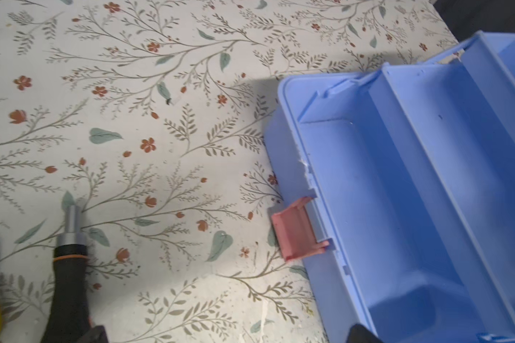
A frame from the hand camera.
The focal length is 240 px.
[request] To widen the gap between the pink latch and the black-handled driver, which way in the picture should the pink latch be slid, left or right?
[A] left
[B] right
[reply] B
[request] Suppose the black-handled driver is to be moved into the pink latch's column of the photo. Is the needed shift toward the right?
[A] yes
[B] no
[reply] A
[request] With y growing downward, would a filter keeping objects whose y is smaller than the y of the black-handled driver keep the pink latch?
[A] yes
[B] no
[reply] A
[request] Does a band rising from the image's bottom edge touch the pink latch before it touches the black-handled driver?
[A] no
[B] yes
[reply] A
